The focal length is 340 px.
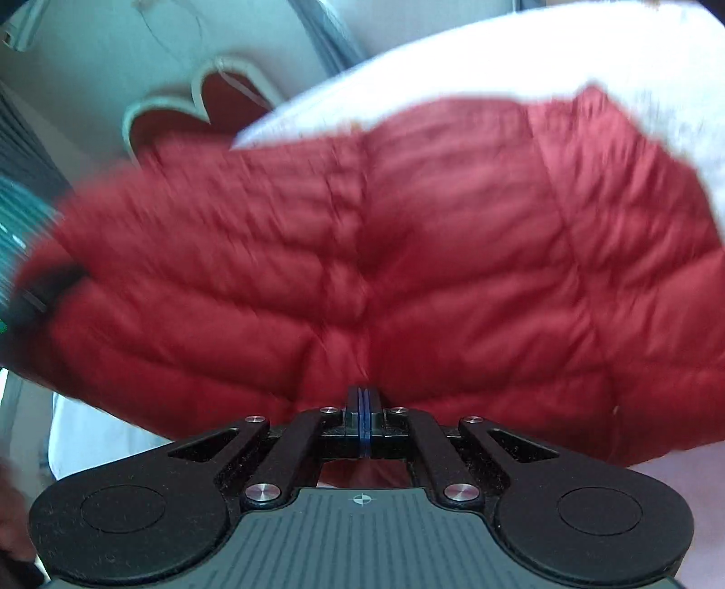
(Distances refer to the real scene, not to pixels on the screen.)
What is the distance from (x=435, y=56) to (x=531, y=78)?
0.740 ft

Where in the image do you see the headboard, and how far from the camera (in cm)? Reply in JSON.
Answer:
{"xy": [181, 108], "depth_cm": 131.0}

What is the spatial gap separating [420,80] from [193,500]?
563 mm

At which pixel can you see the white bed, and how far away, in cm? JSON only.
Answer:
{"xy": [498, 49], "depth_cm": 36.6}

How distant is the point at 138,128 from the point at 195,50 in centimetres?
59.0

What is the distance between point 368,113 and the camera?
0.450m

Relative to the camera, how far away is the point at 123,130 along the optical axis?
4.503 feet

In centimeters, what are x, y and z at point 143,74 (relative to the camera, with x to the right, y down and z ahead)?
(-111.8, -123.4, 112.4)

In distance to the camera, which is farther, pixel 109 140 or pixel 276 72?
pixel 109 140

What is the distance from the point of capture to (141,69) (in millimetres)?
1095

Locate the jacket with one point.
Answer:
(408, 253)

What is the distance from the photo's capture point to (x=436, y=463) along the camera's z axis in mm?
68

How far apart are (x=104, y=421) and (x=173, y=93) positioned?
5.422ft

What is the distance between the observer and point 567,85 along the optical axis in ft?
0.863

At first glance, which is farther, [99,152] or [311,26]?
[99,152]

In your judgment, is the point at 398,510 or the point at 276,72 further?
the point at 276,72

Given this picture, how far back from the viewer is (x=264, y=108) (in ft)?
4.393

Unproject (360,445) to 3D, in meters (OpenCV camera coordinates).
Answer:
(-0.001, 0.038, 0.093)

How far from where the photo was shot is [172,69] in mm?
1137

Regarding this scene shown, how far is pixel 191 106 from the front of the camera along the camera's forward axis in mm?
1308
